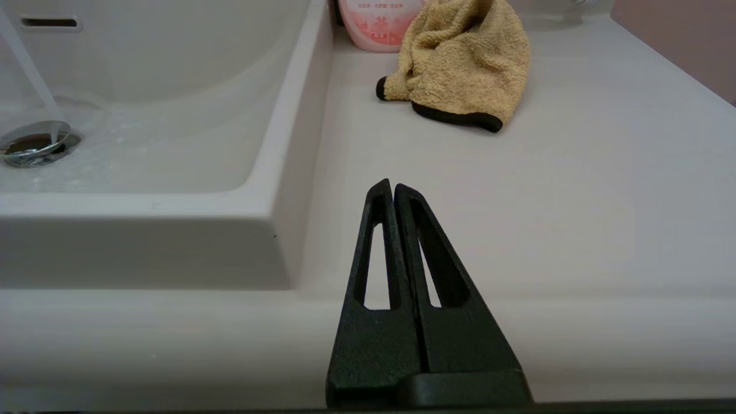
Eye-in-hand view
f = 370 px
the spot at pixel x=192, y=107 or the spot at pixel x=80, y=328 nearer camera: spot at pixel x=80, y=328
distance between the spot at pixel x=658, y=283 and the spot at pixel x=80, y=328 (centimetres): 30.6
camera range to the spot at pixel x=725, y=176 (centimetres): 26.4
closer to camera (the spot at pixel x=506, y=188 vs the spot at pixel x=658, y=283): spot at pixel x=658, y=283
the spot at pixel x=71, y=172 depth from viewpoint (centimetres): 35.6
the spot at pixel x=158, y=376 depth (from camera) (centimetres): 17.5
point-to-point distance the spot at pixel x=192, y=107–the spot at pixel x=71, y=172 (centimetres): 13.3
